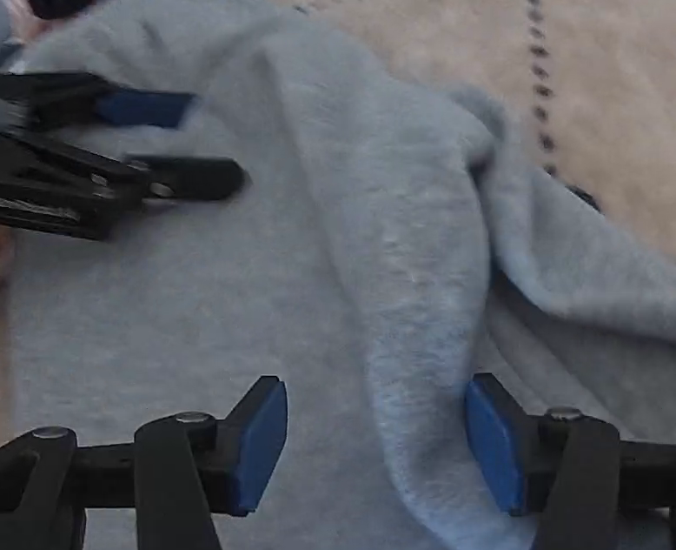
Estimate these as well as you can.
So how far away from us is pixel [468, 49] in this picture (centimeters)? about 27.8cm
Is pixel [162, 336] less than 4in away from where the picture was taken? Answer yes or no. no
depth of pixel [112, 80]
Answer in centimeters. about 34.4cm
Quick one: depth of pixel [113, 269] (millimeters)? about 254mm
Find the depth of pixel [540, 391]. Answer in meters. about 0.146m
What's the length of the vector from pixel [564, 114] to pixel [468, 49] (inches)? about 2.8in
